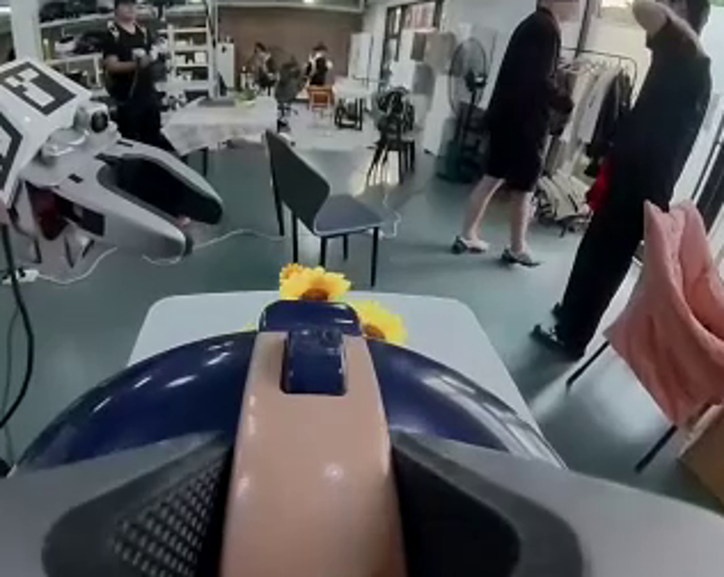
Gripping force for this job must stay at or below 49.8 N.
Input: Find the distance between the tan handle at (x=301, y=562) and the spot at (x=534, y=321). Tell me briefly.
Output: It's about 2.19 m.
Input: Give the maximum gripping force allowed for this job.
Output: 49.8 N
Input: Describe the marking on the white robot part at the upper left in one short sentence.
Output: It has black and white blocky square markers on it.
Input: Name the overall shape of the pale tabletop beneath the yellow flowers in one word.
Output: Rectangular
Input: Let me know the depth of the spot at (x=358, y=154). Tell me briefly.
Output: About 4.19 m.
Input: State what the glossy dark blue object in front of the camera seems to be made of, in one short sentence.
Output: It seems to be made of smooth, shiny plastic.
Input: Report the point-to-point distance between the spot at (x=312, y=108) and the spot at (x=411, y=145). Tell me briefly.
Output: Close to 2.62 m.
